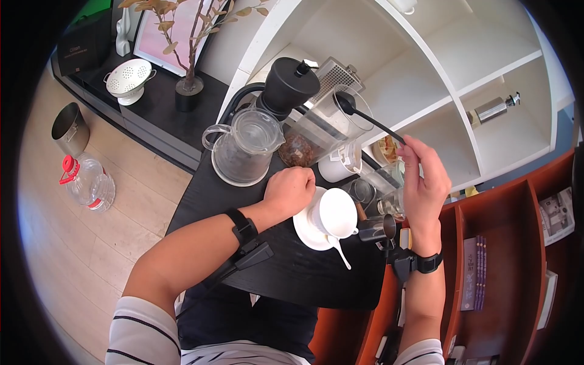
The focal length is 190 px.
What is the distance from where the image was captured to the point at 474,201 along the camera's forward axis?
1.654 ft

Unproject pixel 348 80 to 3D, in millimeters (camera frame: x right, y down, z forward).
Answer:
(116, -278, 410)

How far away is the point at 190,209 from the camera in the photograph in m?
0.287

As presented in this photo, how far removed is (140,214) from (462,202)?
1.454m

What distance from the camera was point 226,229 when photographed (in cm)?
25.4

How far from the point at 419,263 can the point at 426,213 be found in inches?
3.98

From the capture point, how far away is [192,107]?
0.656 metres

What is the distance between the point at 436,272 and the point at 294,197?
299 mm

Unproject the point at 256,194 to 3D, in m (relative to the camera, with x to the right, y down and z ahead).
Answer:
(-0.094, 0.011, 0.364)

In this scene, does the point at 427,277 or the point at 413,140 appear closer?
the point at 413,140

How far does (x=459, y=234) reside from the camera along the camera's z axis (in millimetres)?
442

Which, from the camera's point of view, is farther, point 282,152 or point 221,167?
point 282,152

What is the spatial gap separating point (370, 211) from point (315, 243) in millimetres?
275

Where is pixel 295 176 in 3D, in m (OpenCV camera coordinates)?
(-0.015, -0.022, 0.343)

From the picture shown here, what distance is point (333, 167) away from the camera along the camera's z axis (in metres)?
0.488

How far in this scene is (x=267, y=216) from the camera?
11.68 inches

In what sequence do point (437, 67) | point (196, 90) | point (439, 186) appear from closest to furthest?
point (439, 186)
point (437, 67)
point (196, 90)

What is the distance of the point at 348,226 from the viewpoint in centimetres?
37.5

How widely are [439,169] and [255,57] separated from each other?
1.310 feet

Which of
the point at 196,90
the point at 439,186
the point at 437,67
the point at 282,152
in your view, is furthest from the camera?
the point at 196,90

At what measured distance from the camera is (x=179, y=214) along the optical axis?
27.2 centimetres

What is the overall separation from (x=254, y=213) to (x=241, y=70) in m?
0.328
